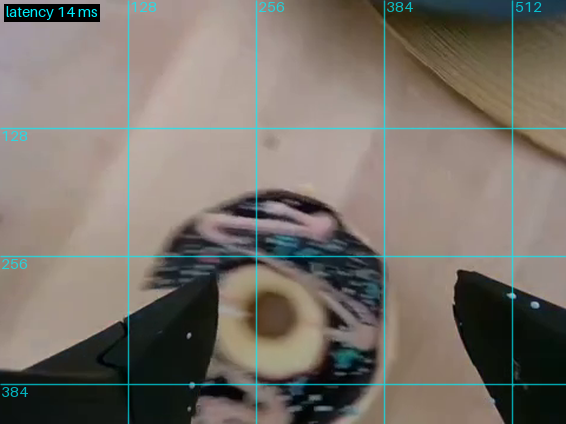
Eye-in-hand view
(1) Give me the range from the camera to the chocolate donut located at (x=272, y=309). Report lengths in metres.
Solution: 0.117 m.
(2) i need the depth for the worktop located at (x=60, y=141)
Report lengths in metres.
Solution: 0.158 m.
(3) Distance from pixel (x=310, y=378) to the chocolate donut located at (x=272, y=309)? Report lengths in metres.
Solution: 0.023 m.
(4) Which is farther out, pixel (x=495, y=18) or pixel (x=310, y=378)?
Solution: Pixel (x=495, y=18).
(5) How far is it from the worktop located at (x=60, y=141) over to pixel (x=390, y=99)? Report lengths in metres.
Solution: 0.136 m.
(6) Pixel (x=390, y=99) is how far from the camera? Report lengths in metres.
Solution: 0.156 m.
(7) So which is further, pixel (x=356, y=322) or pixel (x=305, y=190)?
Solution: Pixel (x=305, y=190).
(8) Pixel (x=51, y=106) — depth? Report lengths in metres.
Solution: 0.162 m.
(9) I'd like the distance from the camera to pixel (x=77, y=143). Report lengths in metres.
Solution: 0.158 m.
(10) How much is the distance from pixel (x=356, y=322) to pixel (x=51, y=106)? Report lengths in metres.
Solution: 0.150 m.
